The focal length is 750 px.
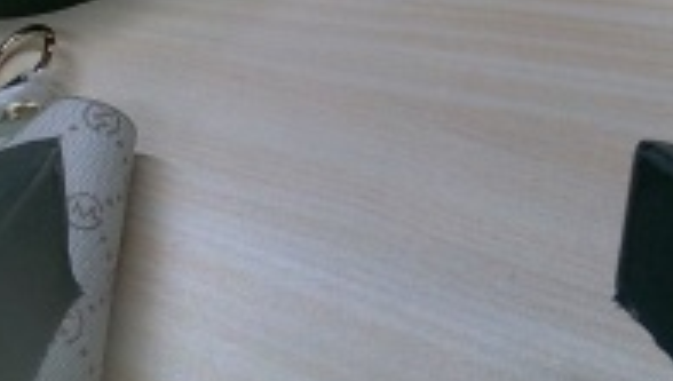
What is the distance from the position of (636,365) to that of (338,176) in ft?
0.231

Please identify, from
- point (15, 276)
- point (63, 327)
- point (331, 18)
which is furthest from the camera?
point (331, 18)

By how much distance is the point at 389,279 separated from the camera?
15.7 centimetres

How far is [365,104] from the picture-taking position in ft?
0.587

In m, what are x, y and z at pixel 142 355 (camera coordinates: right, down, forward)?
(-0.042, 0.035, 0.160)

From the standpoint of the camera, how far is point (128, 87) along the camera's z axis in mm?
196

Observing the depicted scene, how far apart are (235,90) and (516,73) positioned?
69 mm

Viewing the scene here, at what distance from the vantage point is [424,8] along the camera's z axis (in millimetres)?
189

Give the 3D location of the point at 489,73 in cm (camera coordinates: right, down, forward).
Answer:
(3.5, -2.8, 17.6)

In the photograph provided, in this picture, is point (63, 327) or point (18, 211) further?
point (63, 327)

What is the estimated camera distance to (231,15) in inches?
7.91

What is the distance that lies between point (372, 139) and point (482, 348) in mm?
53

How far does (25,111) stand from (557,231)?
13.3 centimetres

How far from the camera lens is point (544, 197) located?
0.160 m

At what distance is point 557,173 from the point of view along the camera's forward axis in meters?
0.161

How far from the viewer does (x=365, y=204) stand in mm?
167

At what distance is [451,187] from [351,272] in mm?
29

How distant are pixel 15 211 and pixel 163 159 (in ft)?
0.338

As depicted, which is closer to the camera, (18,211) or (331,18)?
(18,211)

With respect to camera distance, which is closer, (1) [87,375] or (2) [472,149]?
(1) [87,375]

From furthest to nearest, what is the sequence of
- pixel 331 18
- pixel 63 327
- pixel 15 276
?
pixel 331 18, pixel 63 327, pixel 15 276

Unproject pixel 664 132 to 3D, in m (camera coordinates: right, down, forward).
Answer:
(0.068, -0.013, 0.161)

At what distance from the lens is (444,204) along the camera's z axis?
6.42 inches
